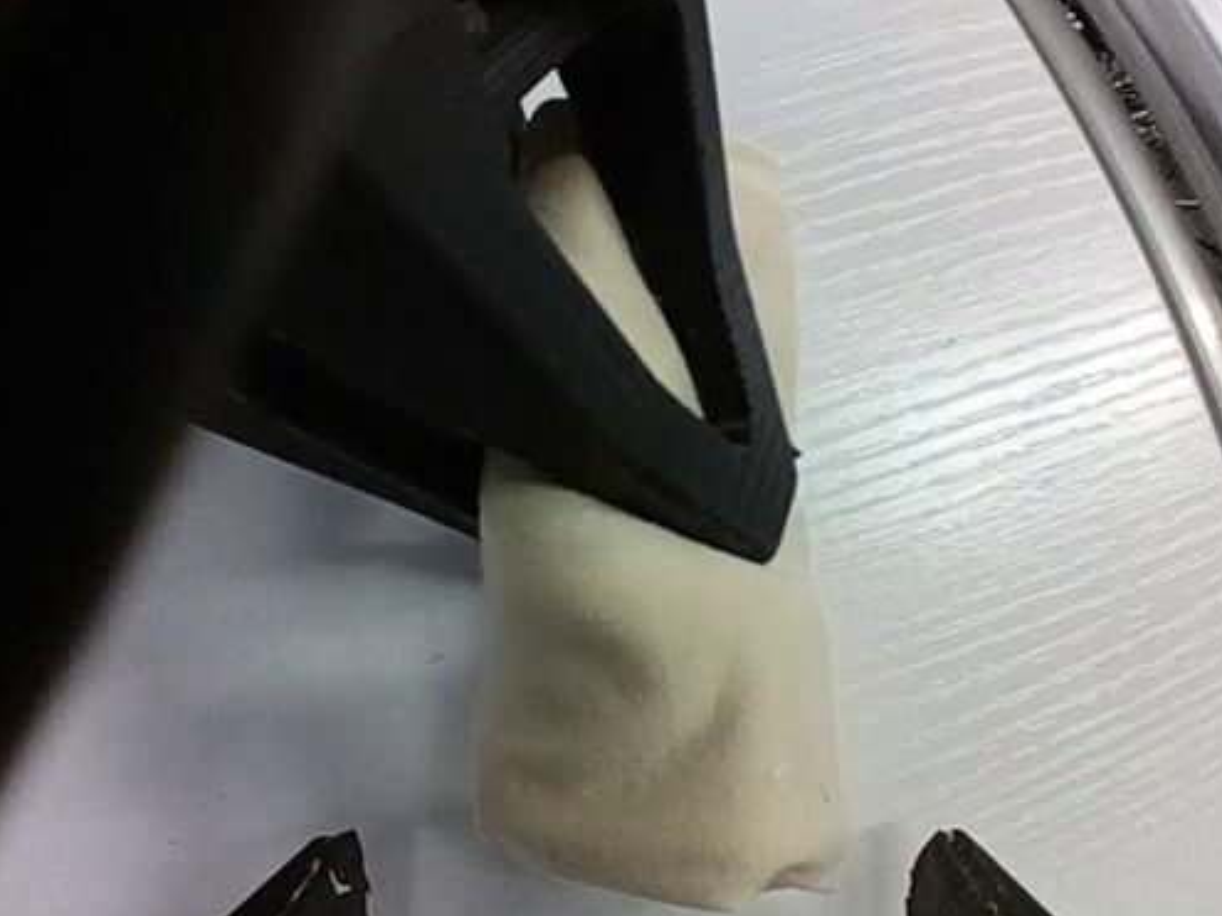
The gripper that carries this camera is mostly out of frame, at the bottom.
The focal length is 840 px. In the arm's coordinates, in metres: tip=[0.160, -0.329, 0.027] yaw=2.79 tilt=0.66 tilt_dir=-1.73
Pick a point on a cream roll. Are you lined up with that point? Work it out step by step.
Cream roll: at (648, 714)
Where the gripper would land, going straight down: (635, 886)
Error right in the image ≈ 0.004 m
Error up in the image ≈ 0.024 m
Image right, in the arm's axes = (cos(yaw), sin(yaw)) = (cos(2.79), sin(2.79)) = (-0.939, 0.344)
Image up, in the arm's axes = (-sin(yaw), cos(yaw)) = (-0.344, -0.939)
Move = error right · image right + error up · image up = 0.004 · (-0.939, 0.344) + 0.024 · (-0.344, -0.939) = (-0.012, -0.021) m
Goal = tip + move = (0.160, -0.329) + (-0.012, -0.021) = (0.148, -0.350) m
Distance to move = √((-0.012)² + (-0.021)²) = 0.024 m
Lined up (within 0.02 m)? 0.024 ≥ 0.02, so no
